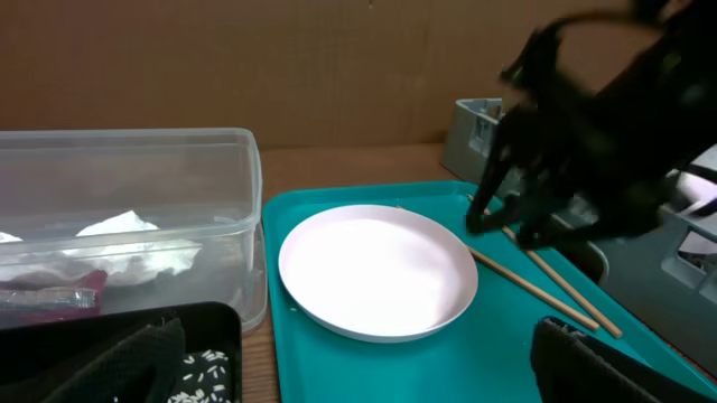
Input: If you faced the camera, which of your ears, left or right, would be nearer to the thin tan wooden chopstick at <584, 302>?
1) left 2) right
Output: 1) left
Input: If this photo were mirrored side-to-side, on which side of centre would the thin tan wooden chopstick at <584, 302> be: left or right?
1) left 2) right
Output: 1) left
